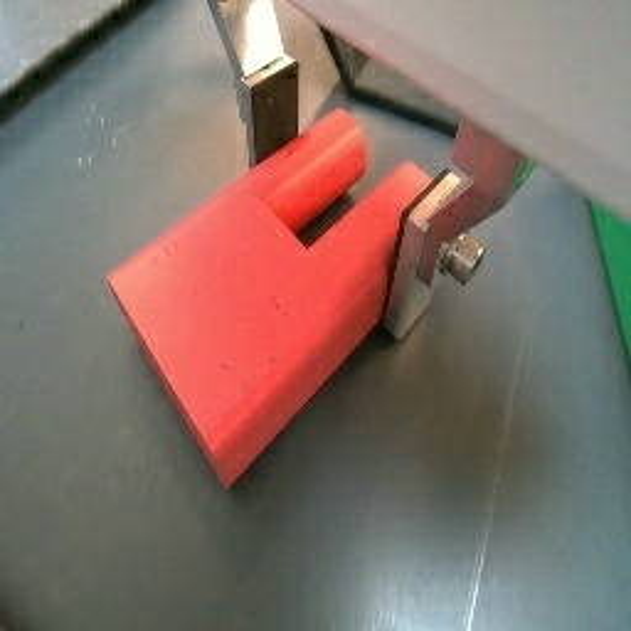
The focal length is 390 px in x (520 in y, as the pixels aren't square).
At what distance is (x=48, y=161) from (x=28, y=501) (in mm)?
124

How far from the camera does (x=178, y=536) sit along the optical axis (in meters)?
0.11

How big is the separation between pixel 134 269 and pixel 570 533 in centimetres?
14.6

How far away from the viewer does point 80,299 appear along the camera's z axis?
0.14 m

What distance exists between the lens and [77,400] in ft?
0.41

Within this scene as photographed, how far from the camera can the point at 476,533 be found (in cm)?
10.8

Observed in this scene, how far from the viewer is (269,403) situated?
4.40 inches

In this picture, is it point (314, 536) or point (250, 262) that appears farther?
point (250, 262)

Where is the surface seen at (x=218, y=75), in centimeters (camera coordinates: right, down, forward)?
(-5.0, -10.1, 21.4)

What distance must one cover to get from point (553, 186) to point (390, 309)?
0.327 ft

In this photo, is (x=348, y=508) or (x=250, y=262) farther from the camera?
(x=250, y=262)

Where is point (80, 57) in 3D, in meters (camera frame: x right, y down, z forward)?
(-0.132, -0.113, 0.221)

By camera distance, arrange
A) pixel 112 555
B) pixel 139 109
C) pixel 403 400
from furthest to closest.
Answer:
pixel 139 109, pixel 403 400, pixel 112 555

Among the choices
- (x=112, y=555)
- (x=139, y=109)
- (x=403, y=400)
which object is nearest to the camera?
(x=112, y=555)

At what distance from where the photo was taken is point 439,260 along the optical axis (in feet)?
0.40

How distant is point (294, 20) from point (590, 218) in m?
0.19

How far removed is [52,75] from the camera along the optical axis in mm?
211

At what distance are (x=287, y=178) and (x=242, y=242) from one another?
0.106ft

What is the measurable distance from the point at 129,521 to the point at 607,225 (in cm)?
19.0

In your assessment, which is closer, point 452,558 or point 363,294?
point 452,558

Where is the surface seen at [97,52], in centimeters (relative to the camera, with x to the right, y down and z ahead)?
(-12.3, -11.6, 22.4)

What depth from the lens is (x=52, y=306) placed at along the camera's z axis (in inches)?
5.60

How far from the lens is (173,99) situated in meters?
0.20
